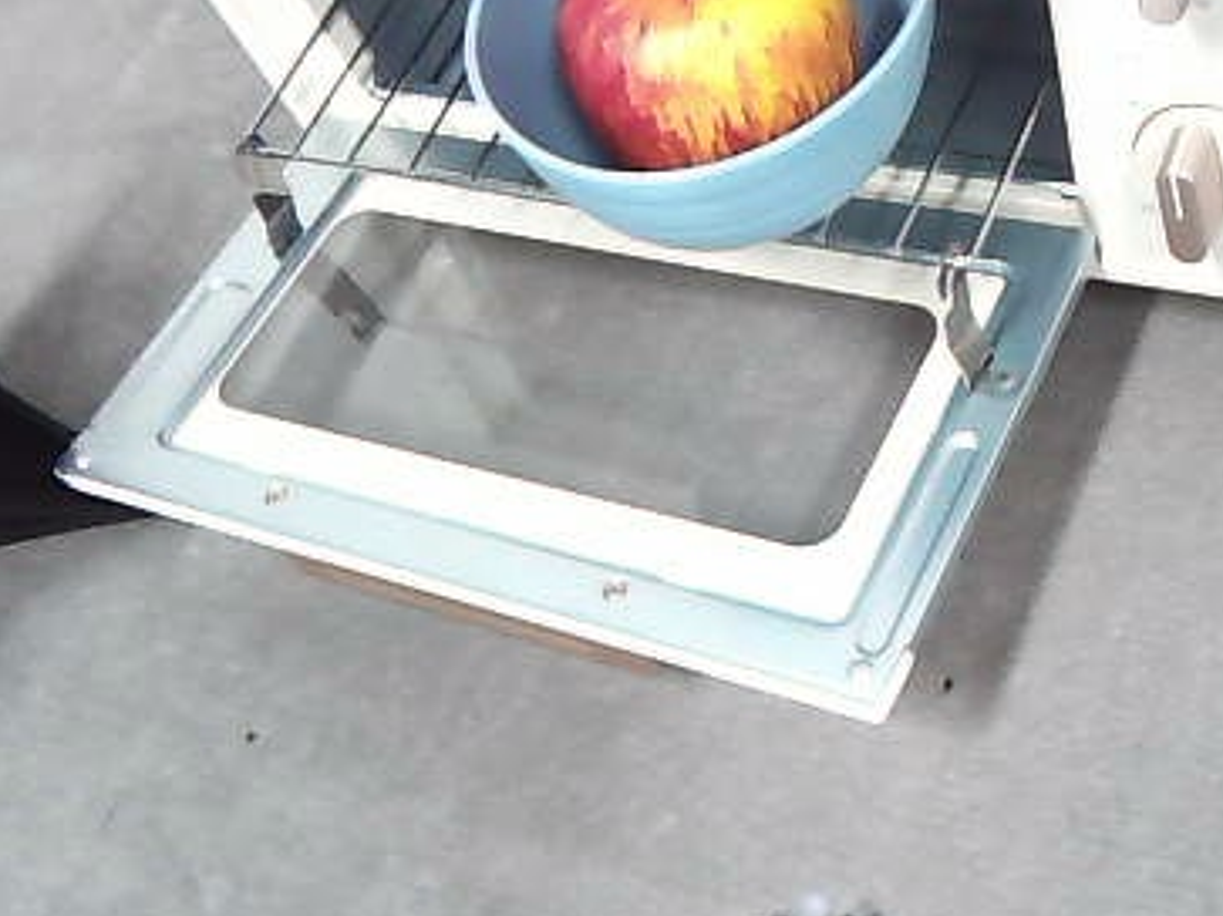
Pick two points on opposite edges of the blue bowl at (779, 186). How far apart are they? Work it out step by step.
True size ≈ 11.5 cm
Opposite edges: (466, 53), (928, 53)
Apparent size = 928 - 466 = 462 px
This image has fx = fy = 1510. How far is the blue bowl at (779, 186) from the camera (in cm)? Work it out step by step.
Depth = focal length * true size / apparent size = 1510 * 11.5 / 462 = 37.6 cm
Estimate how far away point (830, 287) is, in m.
0.488
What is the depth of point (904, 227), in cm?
45.0
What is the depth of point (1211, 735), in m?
0.398
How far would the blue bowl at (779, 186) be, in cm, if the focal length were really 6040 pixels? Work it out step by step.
Depth = focal length * true size / apparent size = 6040 * 11.5 / 462 = 150.3 cm
